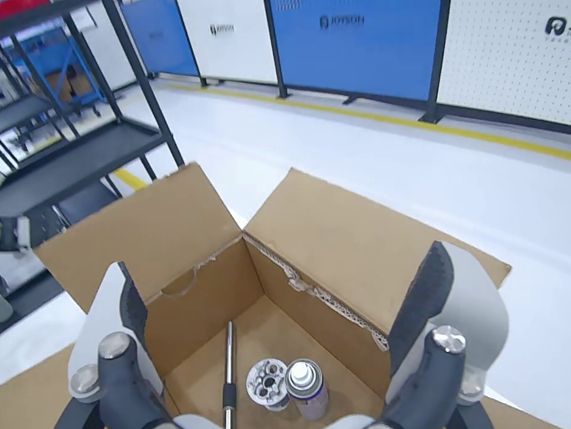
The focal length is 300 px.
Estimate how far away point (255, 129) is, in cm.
251.3
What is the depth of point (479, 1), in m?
1.524
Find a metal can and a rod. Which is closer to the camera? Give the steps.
Metal can: at (305, 383), depth ~ 32.1 cm
Rod: at (229, 390), depth ~ 41.2 cm
Depths: 32.1 < 41.2
Closer to the camera: metal can
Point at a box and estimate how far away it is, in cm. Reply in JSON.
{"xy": [199, 271], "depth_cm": 41.2}
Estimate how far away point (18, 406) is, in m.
0.298
